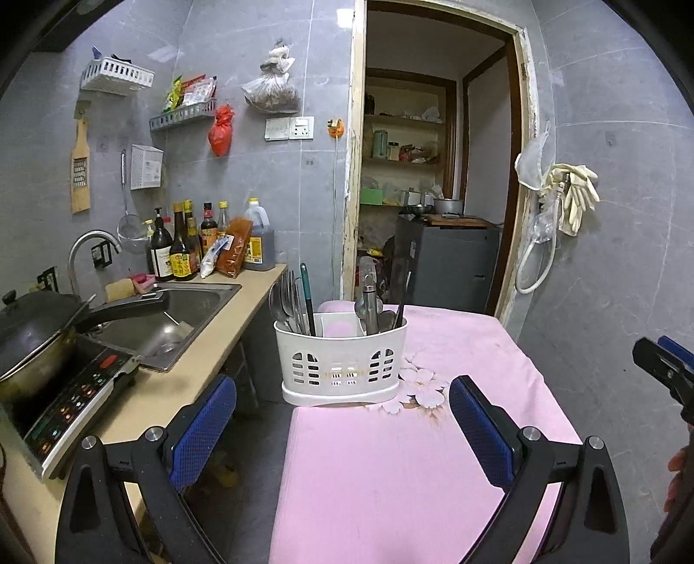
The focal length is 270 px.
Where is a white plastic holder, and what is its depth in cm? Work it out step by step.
Location: (324, 371)
Edges: (280, 361), (401, 355)
Span in the image = √((401 − 280)² + (361 − 355)²) = 121 px
Real span ≈ 17.3 cm
Depth = focal length × real span ÷ span in the image = 270 × 17.3 ÷ 121 = 38.6 cm
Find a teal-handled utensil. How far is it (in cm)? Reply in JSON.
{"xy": [307, 292], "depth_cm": 36.0}
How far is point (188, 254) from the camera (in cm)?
76.8
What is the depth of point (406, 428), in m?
0.348
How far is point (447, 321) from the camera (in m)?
0.629
